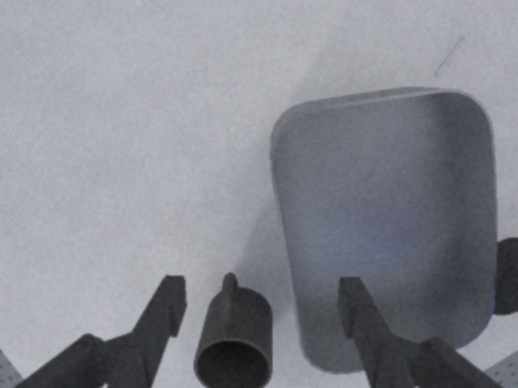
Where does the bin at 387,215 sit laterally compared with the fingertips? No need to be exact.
right 0.12 m
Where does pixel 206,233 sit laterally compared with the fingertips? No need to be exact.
left 0.06 m
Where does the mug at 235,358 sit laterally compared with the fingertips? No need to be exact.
left 0.03 m
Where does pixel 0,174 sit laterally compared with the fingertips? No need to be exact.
left 0.29 m
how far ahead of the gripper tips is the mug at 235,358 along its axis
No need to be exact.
about 0.20 m
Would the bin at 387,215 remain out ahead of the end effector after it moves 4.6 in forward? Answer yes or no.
yes
